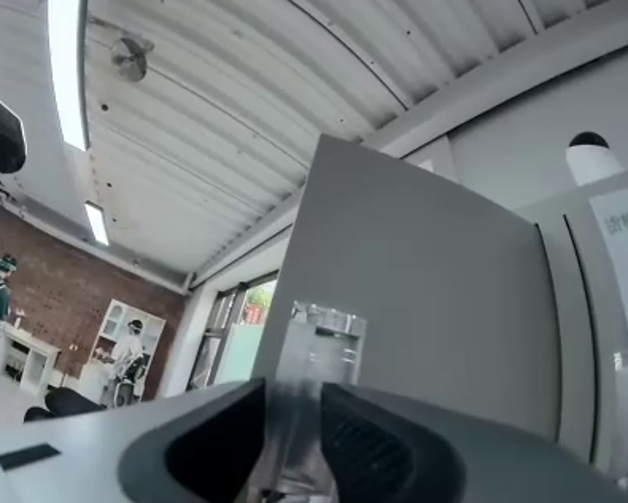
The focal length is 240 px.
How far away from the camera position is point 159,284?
3838 millimetres

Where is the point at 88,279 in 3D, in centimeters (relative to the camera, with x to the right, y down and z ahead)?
(-386.5, 42.6, 315.2)

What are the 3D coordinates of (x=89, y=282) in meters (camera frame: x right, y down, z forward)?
(-3.826, 0.481, 3.151)

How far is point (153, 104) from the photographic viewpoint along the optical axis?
1254mm

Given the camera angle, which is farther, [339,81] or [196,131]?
[196,131]

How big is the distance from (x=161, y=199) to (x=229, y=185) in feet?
3.08

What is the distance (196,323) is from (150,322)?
1.06 meters

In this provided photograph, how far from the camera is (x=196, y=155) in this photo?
1.63 meters

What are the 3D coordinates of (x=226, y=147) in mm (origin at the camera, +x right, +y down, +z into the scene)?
(-598, -729, 1547)

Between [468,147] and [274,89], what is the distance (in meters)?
0.99

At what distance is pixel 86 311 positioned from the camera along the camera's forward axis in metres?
2.99

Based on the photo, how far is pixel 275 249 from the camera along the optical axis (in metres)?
2.04

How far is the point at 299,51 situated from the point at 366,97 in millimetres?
400

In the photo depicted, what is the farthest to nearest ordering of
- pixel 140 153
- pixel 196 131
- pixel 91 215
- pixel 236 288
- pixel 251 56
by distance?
1. pixel 236 288
2. pixel 91 215
3. pixel 140 153
4. pixel 196 131
5. pixel 251 56

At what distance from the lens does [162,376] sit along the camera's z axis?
3332 millimetres

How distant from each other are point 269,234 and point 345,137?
41.61 inches

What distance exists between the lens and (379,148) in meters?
1.17

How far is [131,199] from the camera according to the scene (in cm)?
229.5

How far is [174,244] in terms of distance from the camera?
3127 millimetres

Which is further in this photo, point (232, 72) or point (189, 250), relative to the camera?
point (189, 250)

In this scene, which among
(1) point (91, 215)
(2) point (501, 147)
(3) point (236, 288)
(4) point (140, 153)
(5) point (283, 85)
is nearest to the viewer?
(2) point (501, 147)

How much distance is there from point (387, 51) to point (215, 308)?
3696 mm

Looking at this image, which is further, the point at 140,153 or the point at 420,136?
the point at 140,153
